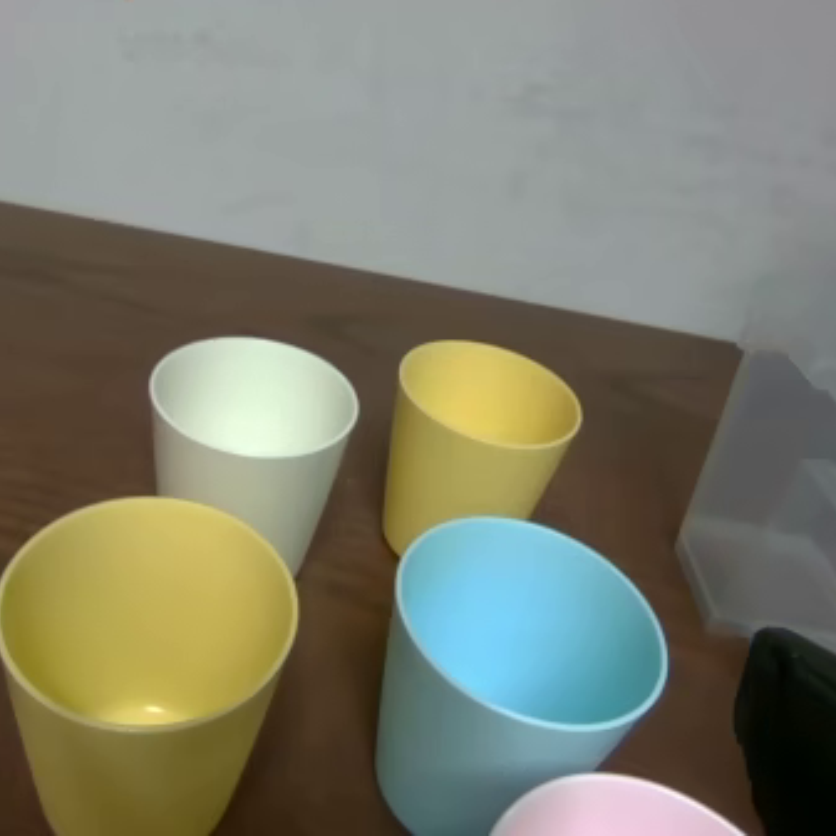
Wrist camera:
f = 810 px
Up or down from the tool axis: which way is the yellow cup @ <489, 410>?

down

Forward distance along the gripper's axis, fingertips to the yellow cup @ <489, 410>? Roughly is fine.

25 cm

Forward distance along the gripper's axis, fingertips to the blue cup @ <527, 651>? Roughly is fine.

13 cm

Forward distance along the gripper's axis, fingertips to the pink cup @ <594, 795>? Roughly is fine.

7 cm

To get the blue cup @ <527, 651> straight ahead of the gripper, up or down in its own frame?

down

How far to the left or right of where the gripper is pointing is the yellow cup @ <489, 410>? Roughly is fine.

right 7 cm

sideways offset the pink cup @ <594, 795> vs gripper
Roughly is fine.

right 7 cm

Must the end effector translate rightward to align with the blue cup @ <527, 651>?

yes

